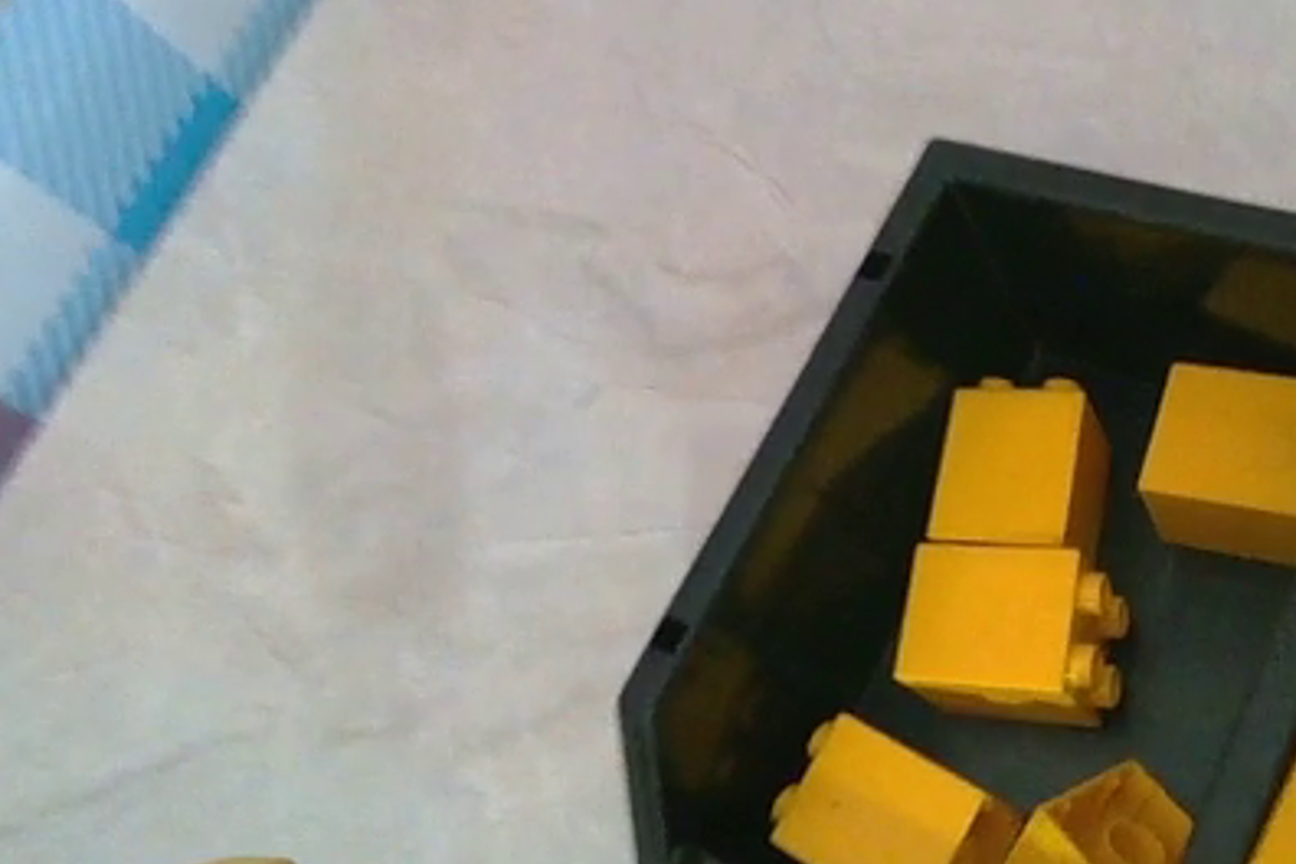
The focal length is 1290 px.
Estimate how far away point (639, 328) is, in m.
0.406
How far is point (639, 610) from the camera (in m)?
0.359
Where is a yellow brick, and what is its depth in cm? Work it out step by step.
Position in the image: (1006, 626)
Opposite edges: (904, 618), (1108, 641)
Apparent size = sqrt((1108 - 904)**2 + (641 - 618)**2) = 205 px
Physical size ~ 4.6 cm
Depth = focal length * physical size / apparent size = 1290 * 4.6 / 205 = 28.9 cm
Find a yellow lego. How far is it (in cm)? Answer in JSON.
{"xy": [885, 823], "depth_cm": 27.0}
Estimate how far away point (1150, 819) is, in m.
0.268
